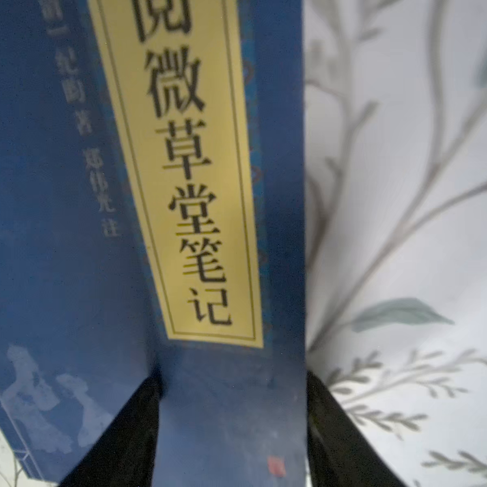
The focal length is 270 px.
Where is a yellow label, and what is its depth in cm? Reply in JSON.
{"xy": [170, 49], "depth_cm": 6.0}
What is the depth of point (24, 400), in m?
0.12
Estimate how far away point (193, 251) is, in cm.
7.6
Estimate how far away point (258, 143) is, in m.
0.06
